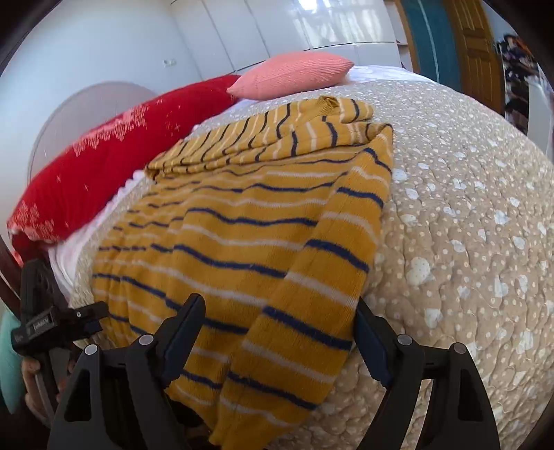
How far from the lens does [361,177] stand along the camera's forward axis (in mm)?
131

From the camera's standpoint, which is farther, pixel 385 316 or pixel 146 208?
pixel 146 208

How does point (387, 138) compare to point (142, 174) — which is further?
point (142, 174)

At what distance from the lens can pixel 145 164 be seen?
0.549 m

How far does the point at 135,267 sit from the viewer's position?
0.170 meters

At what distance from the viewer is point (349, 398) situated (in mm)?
78

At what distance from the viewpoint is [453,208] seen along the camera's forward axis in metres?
0.115

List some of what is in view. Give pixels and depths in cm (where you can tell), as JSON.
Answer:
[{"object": "quilt", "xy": [467, 225]}, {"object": "red patterned pillow", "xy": [97, 166], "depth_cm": 42.3}, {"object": "pink cushion", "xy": [294, 74], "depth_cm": 51.2}]

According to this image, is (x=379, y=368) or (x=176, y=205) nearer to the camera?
(x=379, y=368)

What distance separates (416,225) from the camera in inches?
4.73

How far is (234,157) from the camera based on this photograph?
25.2 centimetres

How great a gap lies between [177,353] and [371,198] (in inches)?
5.14

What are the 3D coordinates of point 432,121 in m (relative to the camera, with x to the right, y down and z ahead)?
(0.234, -0.170, 0.213)

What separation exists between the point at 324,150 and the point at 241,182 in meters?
0.093

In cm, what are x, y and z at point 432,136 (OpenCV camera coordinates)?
(19.6, -12.4, 18.6)

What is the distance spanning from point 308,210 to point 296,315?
0.254 ft

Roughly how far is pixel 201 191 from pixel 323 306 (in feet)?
0.547

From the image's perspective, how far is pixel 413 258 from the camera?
0.108 m
